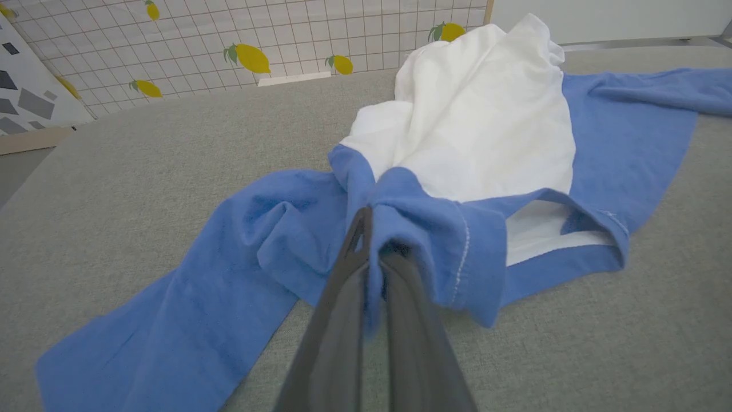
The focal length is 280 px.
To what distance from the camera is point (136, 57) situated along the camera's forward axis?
0.756 metres

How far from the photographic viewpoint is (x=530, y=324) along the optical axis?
15.9 cm

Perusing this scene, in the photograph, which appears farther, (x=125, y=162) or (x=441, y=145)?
(x=125, y=162)

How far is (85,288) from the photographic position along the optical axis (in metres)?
0.193

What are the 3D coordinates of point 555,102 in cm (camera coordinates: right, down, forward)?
(18.5, -9.1, 26.6)

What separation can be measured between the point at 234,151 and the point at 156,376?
7.68 inches

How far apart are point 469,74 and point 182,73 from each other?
86.1 centimetres

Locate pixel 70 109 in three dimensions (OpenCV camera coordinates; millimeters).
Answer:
(-934, -277, 839)

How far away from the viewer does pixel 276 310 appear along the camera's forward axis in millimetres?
171

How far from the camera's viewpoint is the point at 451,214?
105mm

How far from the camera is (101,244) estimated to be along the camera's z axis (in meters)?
0.216

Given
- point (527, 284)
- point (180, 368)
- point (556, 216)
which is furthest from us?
point (556, 216)

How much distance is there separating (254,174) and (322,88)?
0.538ft

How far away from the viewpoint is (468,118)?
0.790 ft

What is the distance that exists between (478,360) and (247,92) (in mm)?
384

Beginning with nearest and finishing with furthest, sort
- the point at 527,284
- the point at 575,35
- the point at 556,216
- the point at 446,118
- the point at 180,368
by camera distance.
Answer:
the point at 180,368, the point at 527,284, the point at 556,216, the point at 446,118, the point at 575,35

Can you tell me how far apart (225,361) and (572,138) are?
1.013 ft

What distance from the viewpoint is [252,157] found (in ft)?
0.870

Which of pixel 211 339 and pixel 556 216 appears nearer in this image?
pixel 211 339

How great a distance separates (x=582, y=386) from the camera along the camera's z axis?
13.9 cm

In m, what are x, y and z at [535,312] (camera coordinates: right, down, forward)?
(0.101, 0.069, 0.162)

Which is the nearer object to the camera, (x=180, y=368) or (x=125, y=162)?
(x=180, y=368)

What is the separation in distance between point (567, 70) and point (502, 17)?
2.547 ft
